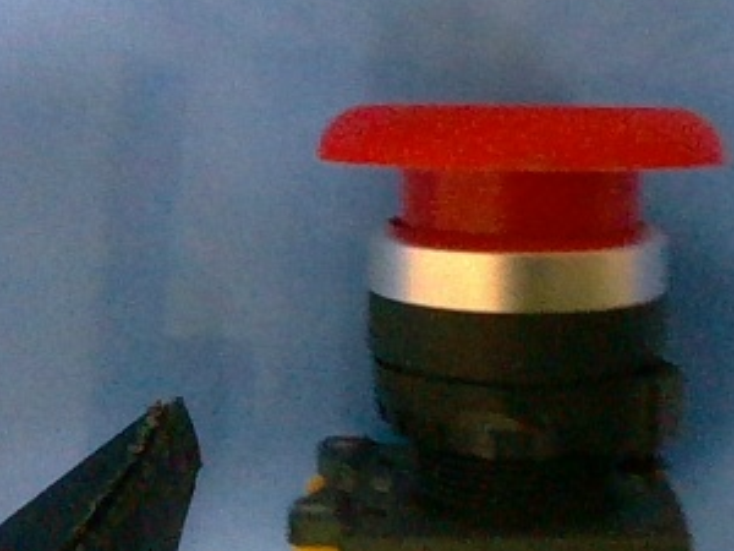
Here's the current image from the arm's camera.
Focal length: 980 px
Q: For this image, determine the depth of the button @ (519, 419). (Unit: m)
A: 0.091 m.
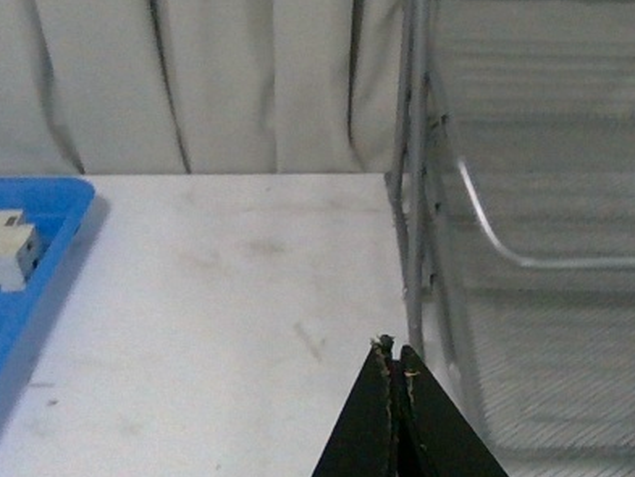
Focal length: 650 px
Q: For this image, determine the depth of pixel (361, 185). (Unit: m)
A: 0.645 m.
